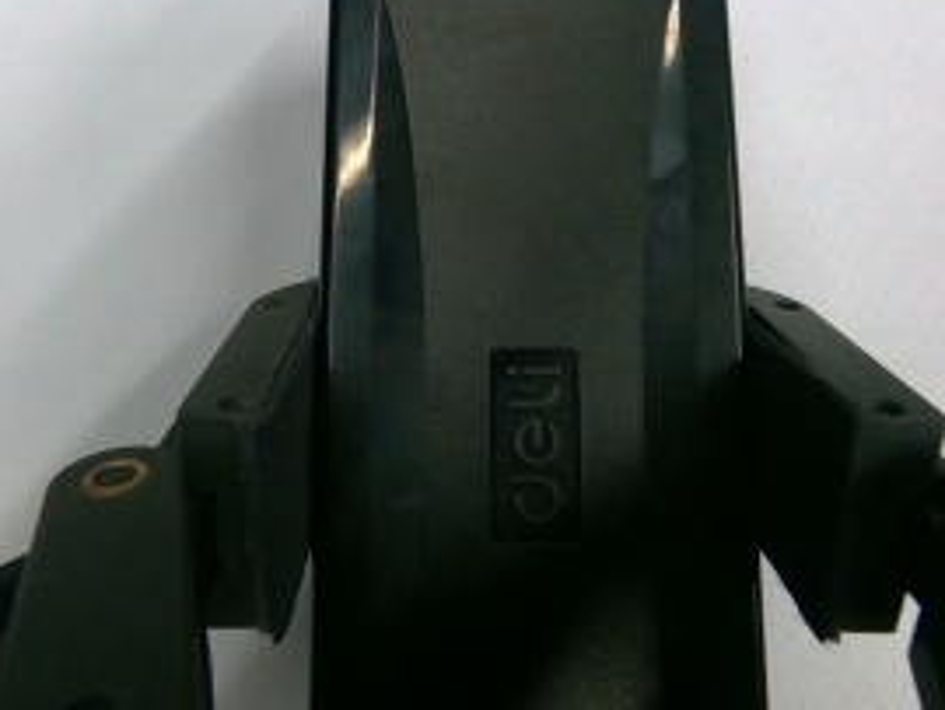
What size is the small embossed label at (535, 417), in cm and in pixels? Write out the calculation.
Actual size ≈ 1.9 cm
Endpoints: (535, 351), (535, 540)
Size in pixels = 540 - 351 = 189 px
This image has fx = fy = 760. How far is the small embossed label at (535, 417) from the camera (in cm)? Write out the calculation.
Depth = focal length · actual size / size in pixels = 760 · 1.9 / 189 = 7.6 cm
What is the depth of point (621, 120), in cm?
8.3
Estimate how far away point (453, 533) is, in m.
0.074
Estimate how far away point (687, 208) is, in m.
0.082
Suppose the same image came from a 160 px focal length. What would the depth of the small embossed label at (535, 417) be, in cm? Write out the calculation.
Depth = focal length · actual size / size in pixels = 160 · 1.9 / 189 = 1.6 cm
